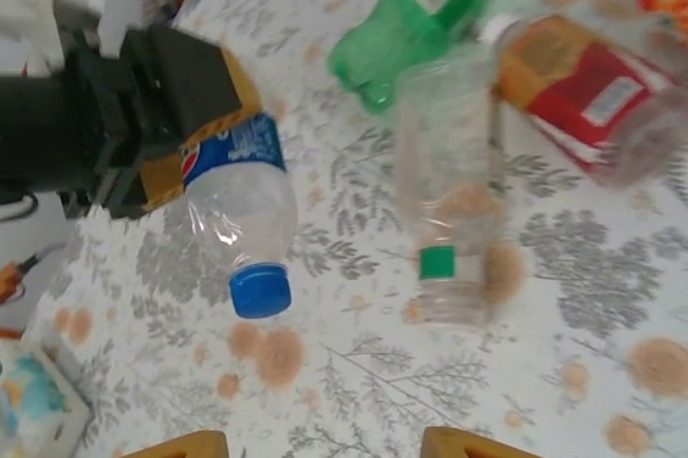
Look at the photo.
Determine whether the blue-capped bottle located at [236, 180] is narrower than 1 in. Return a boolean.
False
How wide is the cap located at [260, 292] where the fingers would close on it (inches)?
1.1 in
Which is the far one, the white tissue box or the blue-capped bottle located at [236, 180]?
The white tissue box
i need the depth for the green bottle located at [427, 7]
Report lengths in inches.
14.7 in
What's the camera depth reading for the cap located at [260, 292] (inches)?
11.1 in
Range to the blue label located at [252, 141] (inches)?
12.0 in
